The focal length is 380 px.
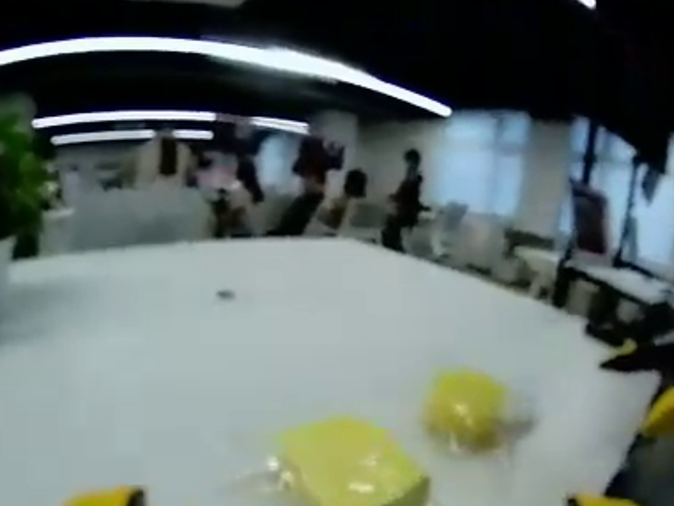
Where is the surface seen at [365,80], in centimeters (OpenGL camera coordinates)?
(34.5, 236.1, -463.5)

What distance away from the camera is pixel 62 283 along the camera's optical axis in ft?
1.94

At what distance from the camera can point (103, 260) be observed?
79.4 cm

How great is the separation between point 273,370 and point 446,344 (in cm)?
25.3

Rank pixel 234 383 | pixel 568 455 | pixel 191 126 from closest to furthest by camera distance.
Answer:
pixel 568 455 → pixel 234 383 → pixel 191 126

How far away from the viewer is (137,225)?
108.4cm

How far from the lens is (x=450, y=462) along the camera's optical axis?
25.0cm

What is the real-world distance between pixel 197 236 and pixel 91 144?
518.9cm

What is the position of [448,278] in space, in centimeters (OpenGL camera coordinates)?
(29.0, -6.2, -93.6)

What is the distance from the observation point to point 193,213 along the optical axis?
118.4 centimetres

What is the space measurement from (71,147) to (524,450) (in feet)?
21.00

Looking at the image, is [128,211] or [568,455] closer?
[568,455]

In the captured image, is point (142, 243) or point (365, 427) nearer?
point (365, 427)

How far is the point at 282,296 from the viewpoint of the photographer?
63.6 cm

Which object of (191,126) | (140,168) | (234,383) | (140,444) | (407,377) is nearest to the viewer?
(140,444)

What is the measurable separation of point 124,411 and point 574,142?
200.00 inches

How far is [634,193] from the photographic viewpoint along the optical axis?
1448mm

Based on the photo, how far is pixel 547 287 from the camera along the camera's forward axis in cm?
206.1

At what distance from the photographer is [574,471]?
23.0 centimetres

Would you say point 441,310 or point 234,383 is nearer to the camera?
point 234,383

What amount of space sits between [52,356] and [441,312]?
0.61 m

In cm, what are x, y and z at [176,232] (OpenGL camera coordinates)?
(-52.7, 8.3, -114.1)

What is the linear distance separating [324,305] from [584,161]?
2.889ft
